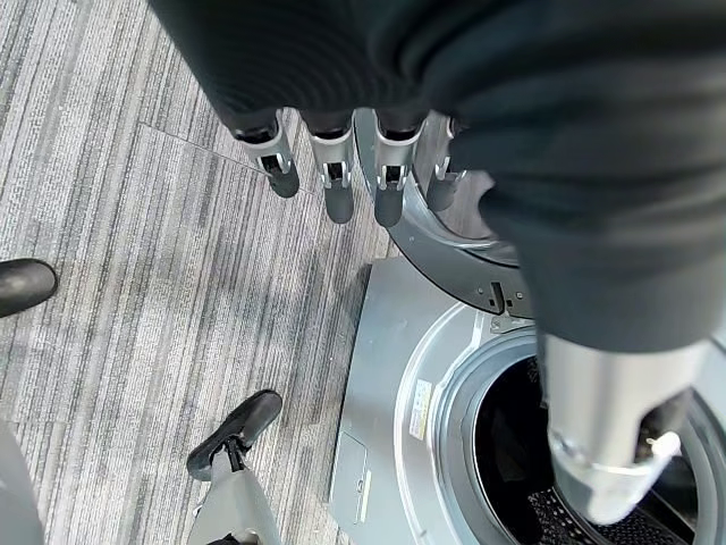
**which one is more distant the point at <427, 249> or the point at <280, 355>**
point at <280, 355>

**Looking at this photo, what's the depth of the point at <233, 217>? Answer in cm. Just the number.**
60.2

**Checking: how far is the point at <58, 371> from my camera right now? Answer in cm. Just the number.**
49.5

